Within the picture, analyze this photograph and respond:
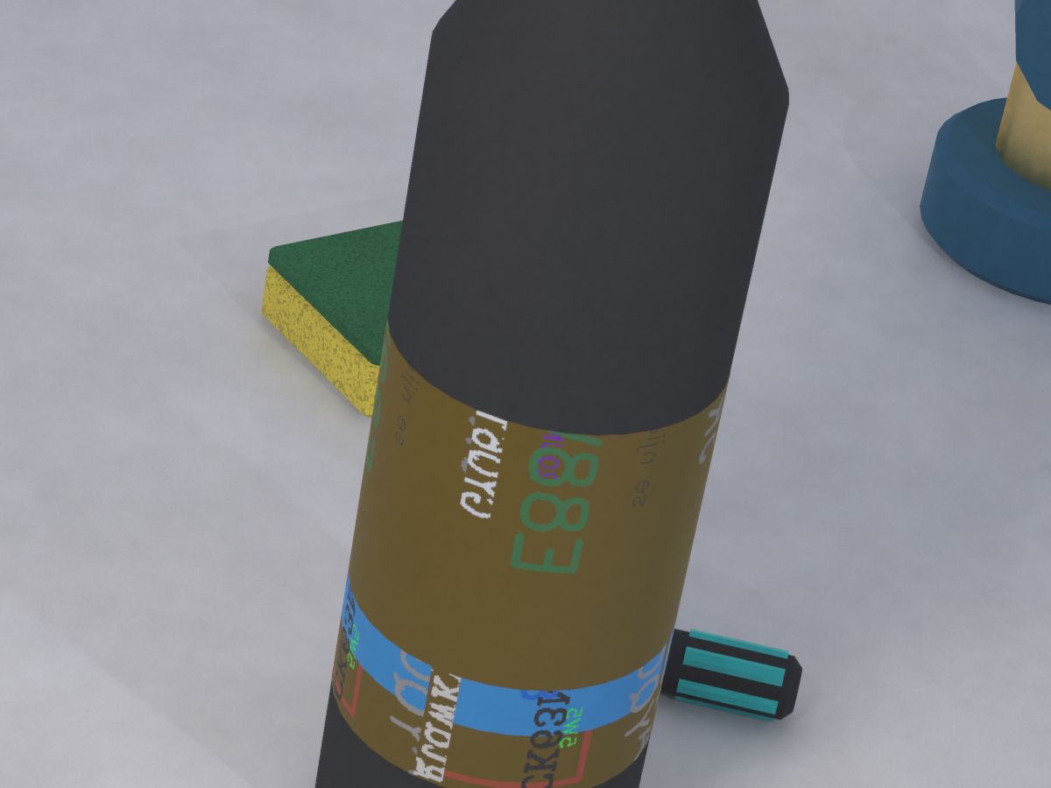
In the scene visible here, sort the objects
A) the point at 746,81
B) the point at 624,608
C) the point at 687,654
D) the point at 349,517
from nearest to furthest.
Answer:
the point at 746,81 → the point at 624,608 → the point at 687,654 → the point at 349,517

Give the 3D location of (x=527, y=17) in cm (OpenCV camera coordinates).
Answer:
(0.1, -8.7, 80.6)

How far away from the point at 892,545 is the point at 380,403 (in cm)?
27.6

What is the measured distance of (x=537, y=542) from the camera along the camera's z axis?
0.860 metres

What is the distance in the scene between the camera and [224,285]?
1.173m

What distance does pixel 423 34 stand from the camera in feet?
4.435

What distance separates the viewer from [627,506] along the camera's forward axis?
86.0 cm

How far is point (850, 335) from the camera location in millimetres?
1209

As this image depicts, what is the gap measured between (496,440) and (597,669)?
0.251 ft

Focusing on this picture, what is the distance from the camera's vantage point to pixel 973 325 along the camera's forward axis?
1.228m

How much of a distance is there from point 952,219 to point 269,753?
1.312ft

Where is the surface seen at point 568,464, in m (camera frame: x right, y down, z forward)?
(0.011, 0.017, 0.848)

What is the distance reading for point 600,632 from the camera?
2.891ft

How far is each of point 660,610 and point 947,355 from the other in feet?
1.112

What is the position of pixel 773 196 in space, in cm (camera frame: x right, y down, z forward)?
(9.2, -7.3, 128.5)

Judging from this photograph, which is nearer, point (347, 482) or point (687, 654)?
point (687, 654)

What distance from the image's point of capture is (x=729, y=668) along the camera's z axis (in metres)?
1.004

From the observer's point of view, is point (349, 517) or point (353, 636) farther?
point (349, 517)

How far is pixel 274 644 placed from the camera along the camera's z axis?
101.0cm

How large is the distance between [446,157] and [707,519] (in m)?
0.301

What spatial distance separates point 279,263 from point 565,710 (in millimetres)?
293

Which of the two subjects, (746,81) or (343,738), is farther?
(343,738)

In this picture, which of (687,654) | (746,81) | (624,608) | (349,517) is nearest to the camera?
(746,81)
